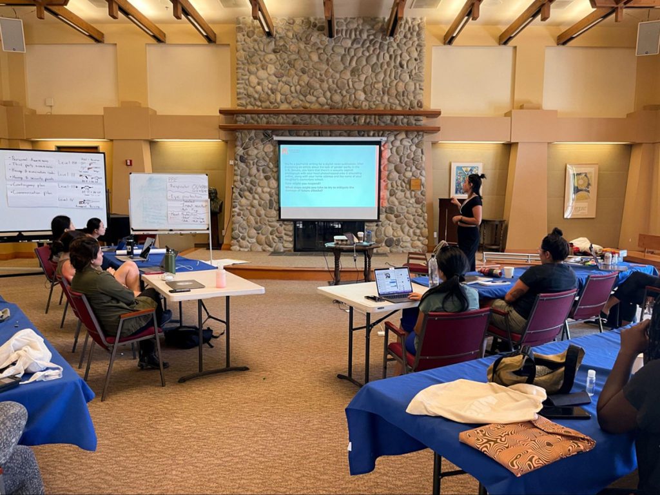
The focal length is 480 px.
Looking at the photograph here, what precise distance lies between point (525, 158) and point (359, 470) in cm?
893

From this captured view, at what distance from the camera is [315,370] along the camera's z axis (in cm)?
374

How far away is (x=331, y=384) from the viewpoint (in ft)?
11.5

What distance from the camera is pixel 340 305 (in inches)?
233

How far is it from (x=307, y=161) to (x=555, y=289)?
6.67 metres

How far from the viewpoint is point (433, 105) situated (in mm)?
9719

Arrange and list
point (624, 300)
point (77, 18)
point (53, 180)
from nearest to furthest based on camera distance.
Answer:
1. point (624, 300)
2. point (53, 180)
3. point (77, 18)

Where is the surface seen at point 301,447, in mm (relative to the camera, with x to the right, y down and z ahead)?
(-154, 1099, 2609)

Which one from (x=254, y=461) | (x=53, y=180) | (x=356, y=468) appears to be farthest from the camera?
(x=53, y=180)

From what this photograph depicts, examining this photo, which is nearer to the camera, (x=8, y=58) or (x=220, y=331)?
(x=220, y=331)

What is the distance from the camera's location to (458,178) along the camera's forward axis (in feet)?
32.3

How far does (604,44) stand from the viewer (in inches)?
374

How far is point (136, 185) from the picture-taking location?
5.58 metres

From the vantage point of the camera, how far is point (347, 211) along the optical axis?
943 centimetres

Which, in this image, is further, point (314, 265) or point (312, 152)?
point (312, 152)

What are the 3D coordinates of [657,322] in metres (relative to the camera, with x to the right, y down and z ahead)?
(0.96, 0.22, 1.40)

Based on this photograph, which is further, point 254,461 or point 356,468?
point 254,461

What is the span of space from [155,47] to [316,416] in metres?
9.06

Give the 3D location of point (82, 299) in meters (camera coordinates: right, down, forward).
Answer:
(-1.62, 0.34, 3.11)

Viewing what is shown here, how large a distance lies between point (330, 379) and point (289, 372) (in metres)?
0.34

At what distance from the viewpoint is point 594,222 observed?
1006 cm

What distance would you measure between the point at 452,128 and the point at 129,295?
25.4 feet

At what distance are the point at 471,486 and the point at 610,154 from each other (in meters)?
9.67
